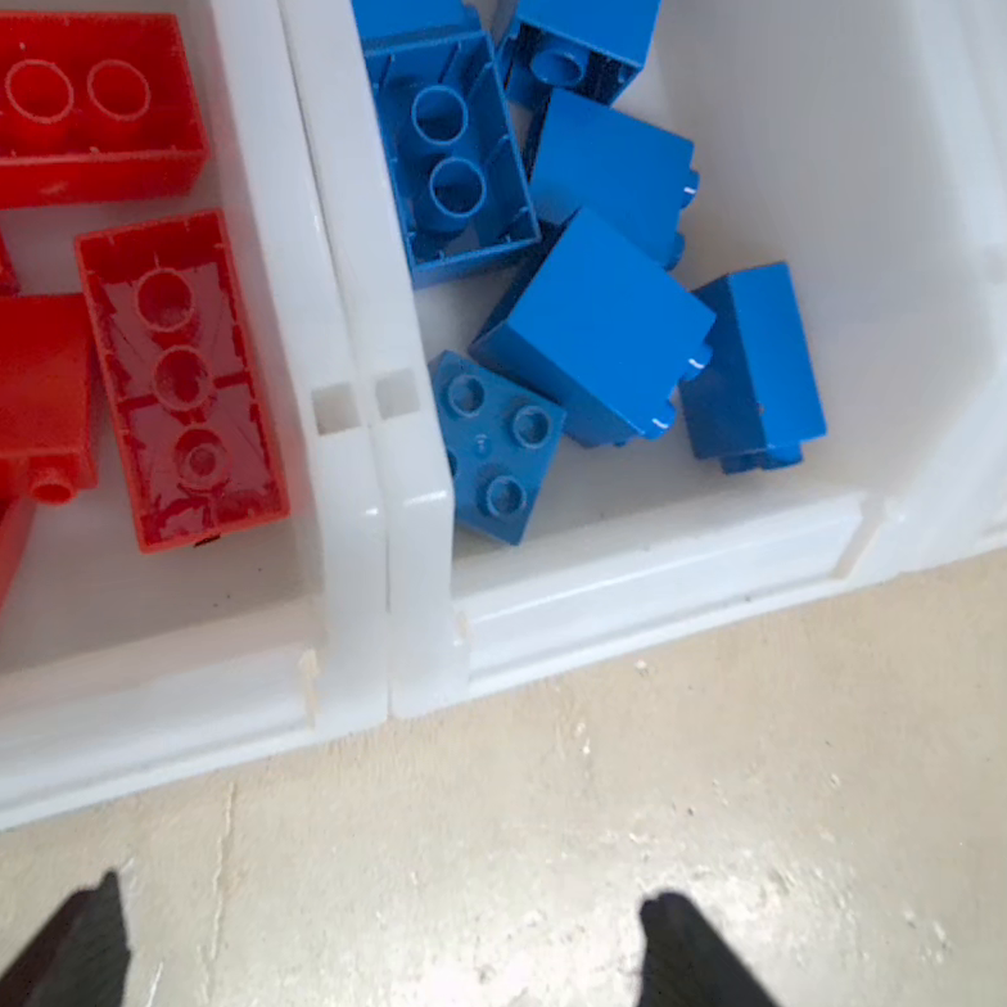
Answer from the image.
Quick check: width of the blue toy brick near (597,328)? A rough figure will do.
Around 42 millimeters
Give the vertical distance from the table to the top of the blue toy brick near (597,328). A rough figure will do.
Around 32 millimeters
